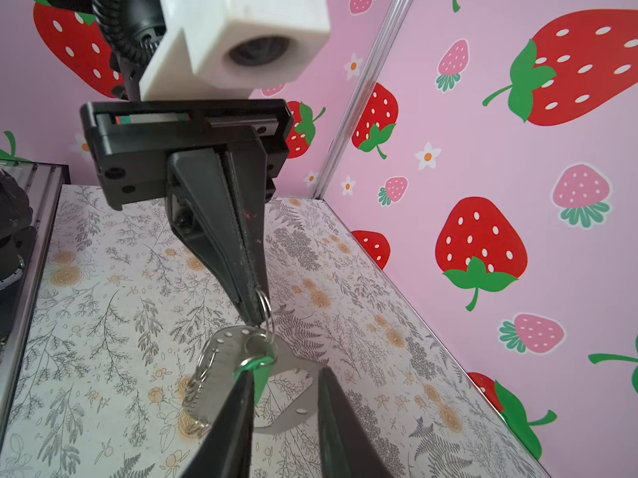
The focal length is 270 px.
camera to the green key tag distance pls
[millimetres] Just the number.
116

